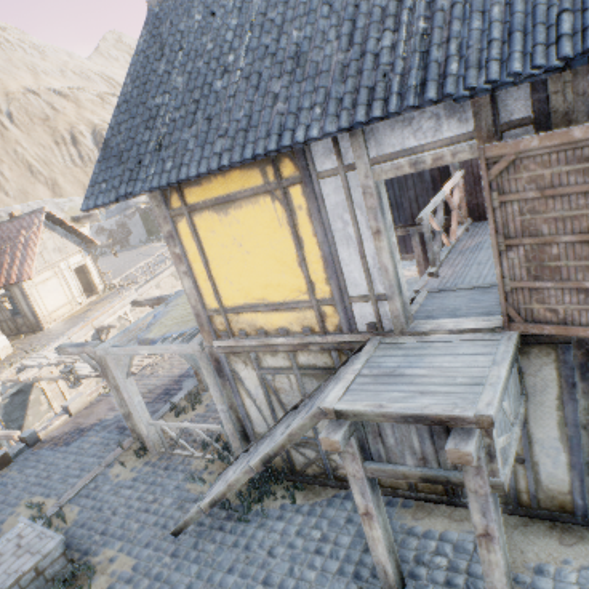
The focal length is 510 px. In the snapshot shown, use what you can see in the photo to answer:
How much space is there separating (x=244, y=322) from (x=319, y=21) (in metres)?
4.38

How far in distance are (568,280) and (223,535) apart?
670 cm

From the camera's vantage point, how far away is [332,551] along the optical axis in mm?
7739

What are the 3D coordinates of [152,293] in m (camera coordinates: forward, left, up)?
(30.91, 8.79, -0.04)

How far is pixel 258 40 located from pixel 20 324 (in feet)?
83.9

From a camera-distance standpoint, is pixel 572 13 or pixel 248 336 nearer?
pixel 572 13

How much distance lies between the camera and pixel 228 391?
935 cm

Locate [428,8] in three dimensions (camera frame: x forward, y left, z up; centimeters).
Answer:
(602, -139, 303)

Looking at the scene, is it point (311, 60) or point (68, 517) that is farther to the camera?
point (68, 517)

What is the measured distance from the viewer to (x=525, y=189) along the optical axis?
18.7 feet

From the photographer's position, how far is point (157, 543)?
8.86 meters

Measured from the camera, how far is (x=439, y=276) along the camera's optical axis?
916cm

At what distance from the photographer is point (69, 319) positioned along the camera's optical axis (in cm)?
2789

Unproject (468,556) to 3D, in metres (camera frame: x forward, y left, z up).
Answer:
(7.10, -2.40, -3.68)

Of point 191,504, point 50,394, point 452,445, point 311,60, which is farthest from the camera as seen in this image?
point 50,394

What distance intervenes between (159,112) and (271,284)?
3.23m

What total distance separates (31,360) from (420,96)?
21.0 meters

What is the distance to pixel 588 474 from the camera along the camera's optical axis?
683cm

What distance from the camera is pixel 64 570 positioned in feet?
27.8

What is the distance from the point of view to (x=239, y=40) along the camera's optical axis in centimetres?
788

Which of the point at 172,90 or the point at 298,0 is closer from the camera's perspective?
the point at 298,0

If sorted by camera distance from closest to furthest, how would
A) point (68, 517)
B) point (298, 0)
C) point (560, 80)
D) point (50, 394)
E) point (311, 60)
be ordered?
1. point (560, 80)
2. point (311, 60)
3. point (298, 0)
4. point (68, 517)
5. point (50, 394)

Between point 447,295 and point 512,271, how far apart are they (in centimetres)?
229
